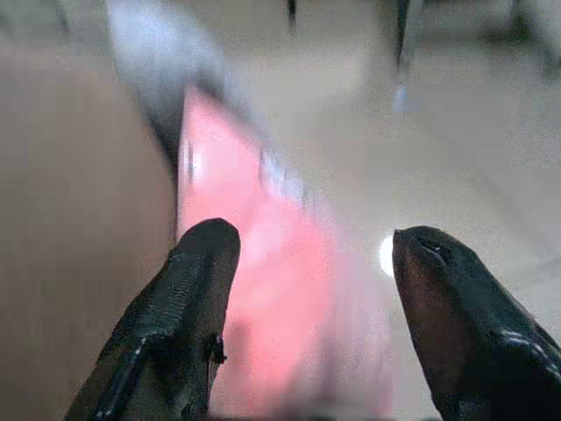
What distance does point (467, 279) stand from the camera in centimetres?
6.9

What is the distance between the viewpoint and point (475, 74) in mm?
900

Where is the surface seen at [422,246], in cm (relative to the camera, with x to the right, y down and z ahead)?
(3.3, 0.9, 8.5)

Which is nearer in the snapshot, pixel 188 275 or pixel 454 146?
pixel 188 275

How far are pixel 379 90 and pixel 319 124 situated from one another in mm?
190

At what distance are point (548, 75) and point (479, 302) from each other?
1066 millimetres

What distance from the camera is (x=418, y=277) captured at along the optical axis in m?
0.09

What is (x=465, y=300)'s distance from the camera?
0.216ft

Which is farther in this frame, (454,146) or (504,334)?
(454,146)

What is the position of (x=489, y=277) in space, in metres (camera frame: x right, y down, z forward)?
(0.041, 0.013, 0.071)

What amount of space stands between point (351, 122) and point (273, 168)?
612 mm

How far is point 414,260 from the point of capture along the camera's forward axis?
0.295ft

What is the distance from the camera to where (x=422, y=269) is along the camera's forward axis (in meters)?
0.09

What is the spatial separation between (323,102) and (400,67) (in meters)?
0.23

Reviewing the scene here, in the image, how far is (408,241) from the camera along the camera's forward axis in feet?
0.30

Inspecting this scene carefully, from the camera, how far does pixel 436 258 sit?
7.8cm

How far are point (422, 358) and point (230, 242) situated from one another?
55 mm

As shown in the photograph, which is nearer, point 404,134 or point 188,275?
point 188,275

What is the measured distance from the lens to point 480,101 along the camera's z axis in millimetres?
848

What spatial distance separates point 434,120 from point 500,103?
6.41 inches

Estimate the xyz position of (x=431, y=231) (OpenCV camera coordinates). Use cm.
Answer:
(3.8, 0.6, 9.1)
